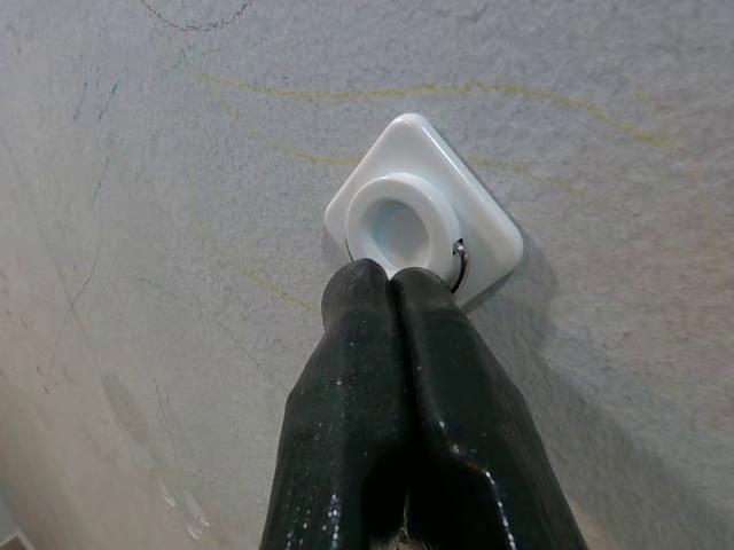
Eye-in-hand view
> Which has the lower depth value, point x=593, y=33 or the white square hook @ x=420, y=226? Tell me briefly.
Comparing point x=593, y=33 with the white square hook @ x=420, y=226, the nearer to the camera is point x=593, y=33.
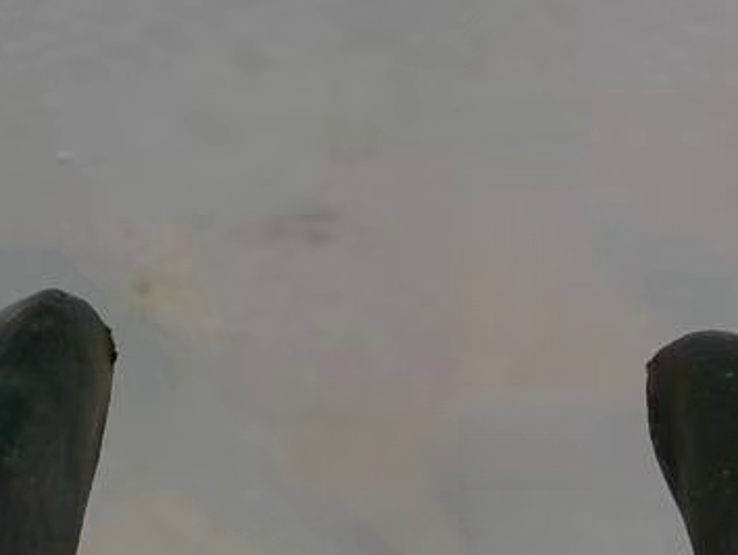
> Which has the lower depth value, point x=430, y=380 or point x=676, y=30? Tell me briefly.
Comparing point x=430, y=380 with point x=676, y=30, the nearer to the camera is point x=676, y=30.
